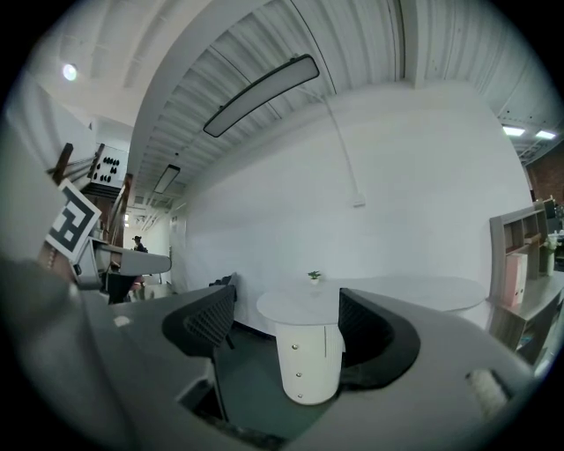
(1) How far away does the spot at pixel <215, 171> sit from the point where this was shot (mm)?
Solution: about 1958mm
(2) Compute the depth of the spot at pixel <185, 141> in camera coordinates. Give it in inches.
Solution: about 57.4in
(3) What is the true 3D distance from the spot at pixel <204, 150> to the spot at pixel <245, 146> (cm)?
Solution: about 72.3cm
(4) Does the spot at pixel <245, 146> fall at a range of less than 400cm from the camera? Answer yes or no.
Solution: yes
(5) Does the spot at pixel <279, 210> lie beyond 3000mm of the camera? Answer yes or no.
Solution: no
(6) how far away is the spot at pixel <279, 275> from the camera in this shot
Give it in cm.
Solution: about 117.2cm
